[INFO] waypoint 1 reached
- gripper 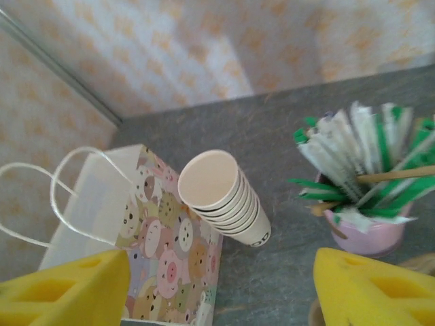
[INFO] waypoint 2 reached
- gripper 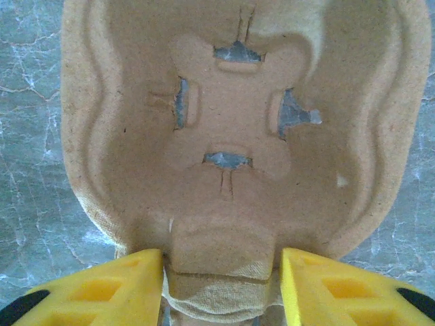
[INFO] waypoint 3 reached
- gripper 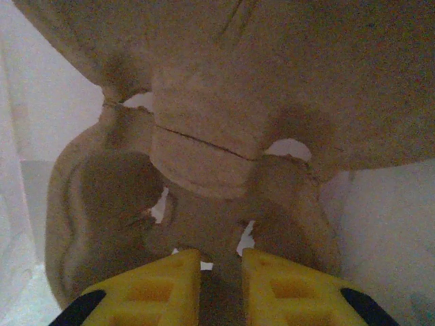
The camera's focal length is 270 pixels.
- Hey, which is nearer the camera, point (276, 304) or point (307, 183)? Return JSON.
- {"value": "point (276, 304)"}
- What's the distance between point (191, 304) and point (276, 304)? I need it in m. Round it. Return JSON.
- {"value_m": 0.02}
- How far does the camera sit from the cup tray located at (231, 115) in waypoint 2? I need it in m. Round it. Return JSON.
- {"value_m": 0.12}
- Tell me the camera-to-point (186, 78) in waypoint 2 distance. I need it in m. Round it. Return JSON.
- {"value_m": 0.11}
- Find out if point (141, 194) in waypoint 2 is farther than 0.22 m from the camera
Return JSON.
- {"value": false}
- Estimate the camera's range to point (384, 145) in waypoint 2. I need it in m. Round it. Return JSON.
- {"value_m": 0.08}
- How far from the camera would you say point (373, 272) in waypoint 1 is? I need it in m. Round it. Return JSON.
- {"value_m": 0.07}
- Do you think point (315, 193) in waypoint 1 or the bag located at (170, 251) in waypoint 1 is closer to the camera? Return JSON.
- {"value": "point (315, 193) in waypoint 1"}
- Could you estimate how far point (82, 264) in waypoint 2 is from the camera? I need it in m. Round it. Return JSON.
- {"value_m": 0.13}
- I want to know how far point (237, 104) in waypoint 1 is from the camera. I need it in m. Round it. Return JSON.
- {"value_m": 0.73}
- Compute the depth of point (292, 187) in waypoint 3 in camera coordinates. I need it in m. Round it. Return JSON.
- {"value_m": 0.09}
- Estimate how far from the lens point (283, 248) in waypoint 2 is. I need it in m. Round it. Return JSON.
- {"value_m": 0.09}
